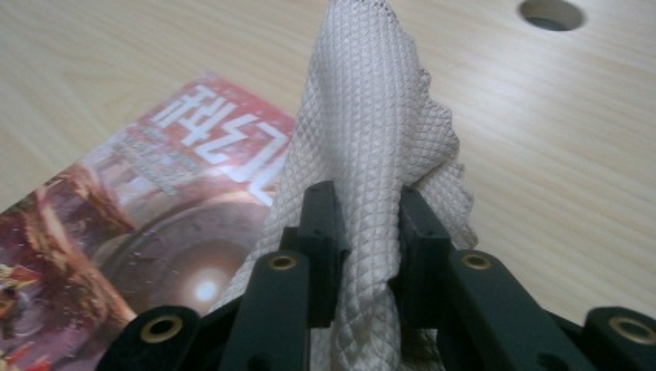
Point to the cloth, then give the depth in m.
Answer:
[372, 139], 0.087 m

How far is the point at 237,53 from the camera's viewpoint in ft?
0.838

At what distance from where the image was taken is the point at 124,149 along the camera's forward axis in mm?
193

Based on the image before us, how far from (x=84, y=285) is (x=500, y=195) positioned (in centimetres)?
20.7

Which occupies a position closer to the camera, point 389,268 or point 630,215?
point 389,268

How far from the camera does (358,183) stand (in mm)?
83

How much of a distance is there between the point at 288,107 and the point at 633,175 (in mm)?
203

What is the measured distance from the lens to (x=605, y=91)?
0.219 meters

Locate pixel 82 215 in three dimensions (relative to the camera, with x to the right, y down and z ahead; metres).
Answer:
(-0.124, 0.015, 0.169)

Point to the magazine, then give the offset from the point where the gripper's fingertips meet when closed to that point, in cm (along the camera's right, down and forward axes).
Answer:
(155, 209), offset (-9.6, 0.6, 5.6)

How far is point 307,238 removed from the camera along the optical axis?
0.066m

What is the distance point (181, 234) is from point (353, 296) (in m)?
0.117

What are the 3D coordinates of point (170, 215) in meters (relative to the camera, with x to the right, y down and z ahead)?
(-0.078, 0.015, 0.166)

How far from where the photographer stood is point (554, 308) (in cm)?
14.6

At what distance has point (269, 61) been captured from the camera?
0.249m

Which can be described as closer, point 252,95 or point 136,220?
point 136,220

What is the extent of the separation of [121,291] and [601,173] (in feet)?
0.821

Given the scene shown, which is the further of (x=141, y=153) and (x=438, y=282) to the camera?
(x=141, y=153)

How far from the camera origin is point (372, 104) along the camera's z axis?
3.56 inches
